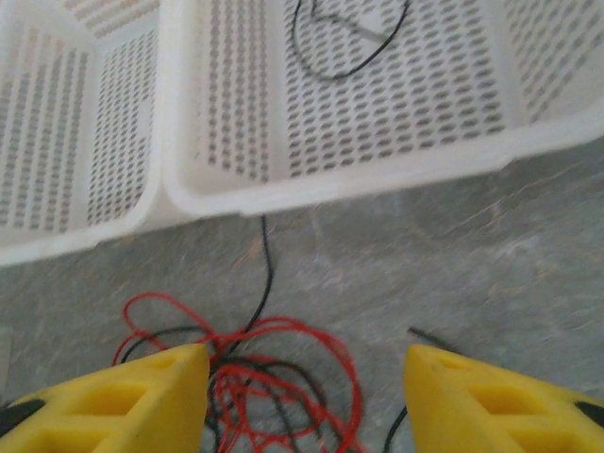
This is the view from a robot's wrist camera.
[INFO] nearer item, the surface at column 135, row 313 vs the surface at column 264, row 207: surface at column 264, row 207
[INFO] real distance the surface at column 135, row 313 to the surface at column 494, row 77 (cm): 38.4
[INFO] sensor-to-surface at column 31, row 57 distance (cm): 42.6
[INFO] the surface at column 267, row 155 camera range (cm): 31.8
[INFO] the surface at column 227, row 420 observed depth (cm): 30.2
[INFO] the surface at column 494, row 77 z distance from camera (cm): 26.8
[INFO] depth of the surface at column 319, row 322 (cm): 29.0
